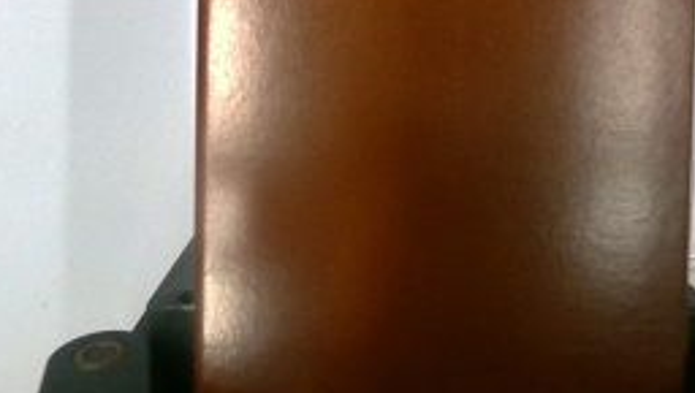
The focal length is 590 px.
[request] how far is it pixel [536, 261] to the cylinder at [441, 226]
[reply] Approximately 0.5 in.
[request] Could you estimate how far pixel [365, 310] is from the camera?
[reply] Somewhere near 2.7 in.
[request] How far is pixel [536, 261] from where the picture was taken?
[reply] 2.7 in, roughly.
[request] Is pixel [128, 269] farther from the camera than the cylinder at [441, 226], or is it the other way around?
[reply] Pixel [128, 269], I'd say.
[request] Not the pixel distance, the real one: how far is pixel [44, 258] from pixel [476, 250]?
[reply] It comes to 6.6 in.
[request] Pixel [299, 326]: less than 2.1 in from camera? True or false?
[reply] false
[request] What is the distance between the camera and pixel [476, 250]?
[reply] 2.7 in.
